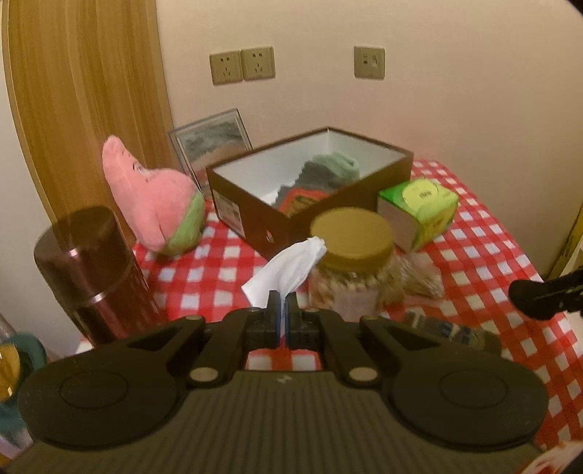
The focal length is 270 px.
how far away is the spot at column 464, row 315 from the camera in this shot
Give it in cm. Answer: 32.0 cm
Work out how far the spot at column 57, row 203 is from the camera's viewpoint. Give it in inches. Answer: 11.7 in
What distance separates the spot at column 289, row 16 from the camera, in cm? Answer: 53.9 cm
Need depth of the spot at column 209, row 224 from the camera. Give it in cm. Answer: 54.3 cm
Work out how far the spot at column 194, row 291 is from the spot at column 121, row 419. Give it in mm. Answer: 382 mm
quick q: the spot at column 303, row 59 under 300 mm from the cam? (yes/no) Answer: no
